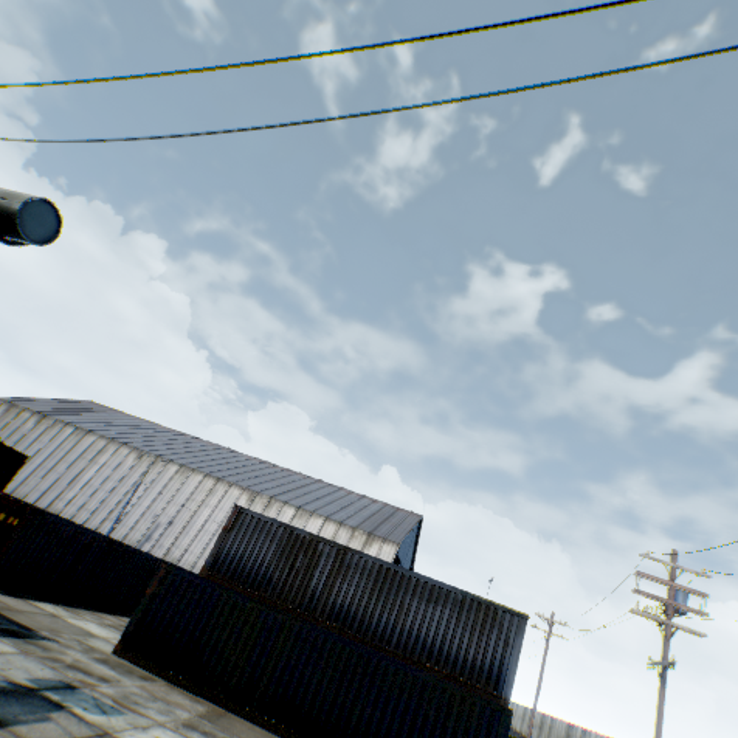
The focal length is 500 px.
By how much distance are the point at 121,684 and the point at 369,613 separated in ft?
26.9

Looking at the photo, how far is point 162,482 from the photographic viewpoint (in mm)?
48611

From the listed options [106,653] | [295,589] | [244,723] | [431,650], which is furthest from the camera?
[295,589]

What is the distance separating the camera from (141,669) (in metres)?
15.5

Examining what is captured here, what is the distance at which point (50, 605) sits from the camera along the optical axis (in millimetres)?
19833

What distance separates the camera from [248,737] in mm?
12831

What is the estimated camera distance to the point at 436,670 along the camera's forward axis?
16701 millimetres

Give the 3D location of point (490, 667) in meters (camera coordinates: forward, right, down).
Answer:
(16.56, 4.24, 10.37)

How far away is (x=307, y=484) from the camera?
182 feet

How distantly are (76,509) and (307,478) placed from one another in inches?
910

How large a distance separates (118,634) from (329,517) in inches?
1070

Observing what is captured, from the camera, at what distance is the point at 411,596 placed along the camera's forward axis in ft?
59.3

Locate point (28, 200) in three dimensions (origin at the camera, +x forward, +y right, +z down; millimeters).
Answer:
(8397, -5472, -2678)

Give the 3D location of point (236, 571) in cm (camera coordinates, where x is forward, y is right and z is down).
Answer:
(1931, -511, 797)

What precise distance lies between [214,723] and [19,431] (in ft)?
171

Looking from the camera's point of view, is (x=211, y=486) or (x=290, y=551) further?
(x=211, y=486)

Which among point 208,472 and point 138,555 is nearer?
point 138,555

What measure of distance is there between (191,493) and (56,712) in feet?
132

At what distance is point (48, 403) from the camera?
60.6 meters

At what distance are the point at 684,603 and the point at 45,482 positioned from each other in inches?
2100

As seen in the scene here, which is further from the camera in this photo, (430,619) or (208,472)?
(208,472)

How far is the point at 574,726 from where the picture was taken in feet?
120

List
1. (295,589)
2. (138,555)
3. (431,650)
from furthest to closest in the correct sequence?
(138,555) → (295,589) → (431,650)
